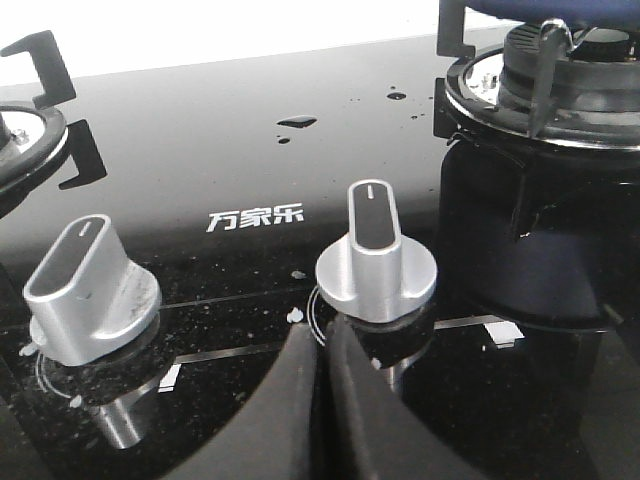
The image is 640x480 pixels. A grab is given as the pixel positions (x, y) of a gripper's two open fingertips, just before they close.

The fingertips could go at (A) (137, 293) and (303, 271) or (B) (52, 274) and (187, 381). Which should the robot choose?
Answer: B

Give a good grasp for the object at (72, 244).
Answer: [[19, 333], [199, 308]]

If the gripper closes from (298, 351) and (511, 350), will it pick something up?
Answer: No

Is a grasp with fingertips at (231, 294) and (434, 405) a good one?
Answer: No

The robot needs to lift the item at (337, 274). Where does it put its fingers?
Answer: [[286, 289], [468, 283]]

